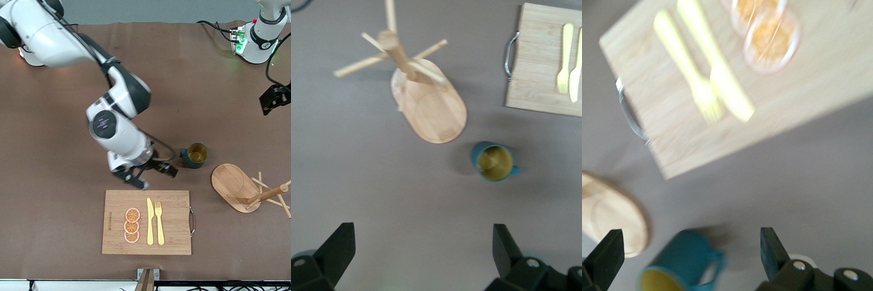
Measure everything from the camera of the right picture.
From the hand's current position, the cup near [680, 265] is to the left.
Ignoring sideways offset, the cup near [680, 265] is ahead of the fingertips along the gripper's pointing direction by 13.7 centimetres.
